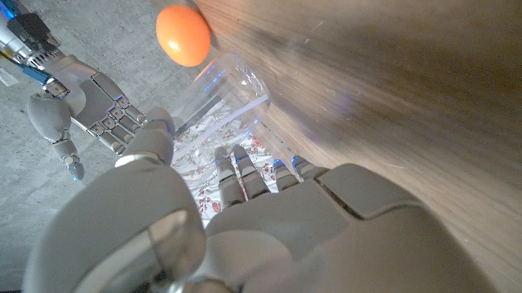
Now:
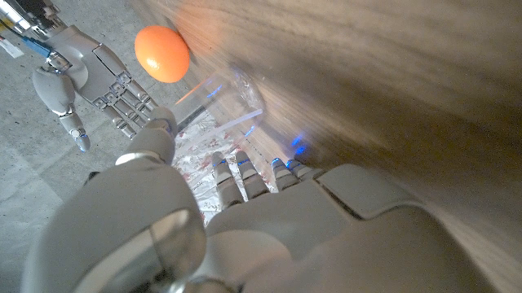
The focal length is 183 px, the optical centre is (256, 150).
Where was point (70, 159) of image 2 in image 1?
[94, 150]
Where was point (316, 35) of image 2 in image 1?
out of view
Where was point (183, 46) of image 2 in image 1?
[205, 26]
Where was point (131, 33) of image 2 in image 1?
[148, 24]
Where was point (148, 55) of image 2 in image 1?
[170, 37]
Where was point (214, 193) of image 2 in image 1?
hidden
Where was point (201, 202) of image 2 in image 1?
[218, 192]
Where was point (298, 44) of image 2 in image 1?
out of view
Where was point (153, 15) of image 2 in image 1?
out of view
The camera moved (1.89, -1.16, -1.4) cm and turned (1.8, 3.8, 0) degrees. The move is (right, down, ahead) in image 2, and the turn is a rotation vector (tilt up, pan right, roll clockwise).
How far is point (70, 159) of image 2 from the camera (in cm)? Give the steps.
Match in image 1: (94, 150)
Lens distortion: small
With the camera's turn undone = (94, 150) rotated by (-1.8, -3.8, 0) degrees = (71, 156)
Disparity in y = 156 - 159 = -3 px, too small to triangulate
Depth ~ 81.1 cm
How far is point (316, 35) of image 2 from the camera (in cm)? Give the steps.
Match in image 1: out of view, so can't triangulate
Depth ~ 7.4 cm
